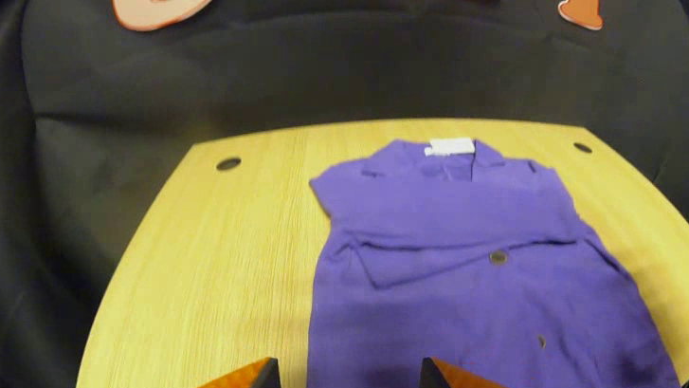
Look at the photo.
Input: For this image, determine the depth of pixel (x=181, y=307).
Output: 34.0 centimetres
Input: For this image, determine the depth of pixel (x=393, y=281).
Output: 34.1 centimetres
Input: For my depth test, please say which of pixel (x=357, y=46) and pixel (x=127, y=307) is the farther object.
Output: pixel (x=357, y=46)
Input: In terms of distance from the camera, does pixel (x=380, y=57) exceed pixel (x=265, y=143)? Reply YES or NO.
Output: NO
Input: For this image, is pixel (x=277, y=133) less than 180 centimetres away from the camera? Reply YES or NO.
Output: YES
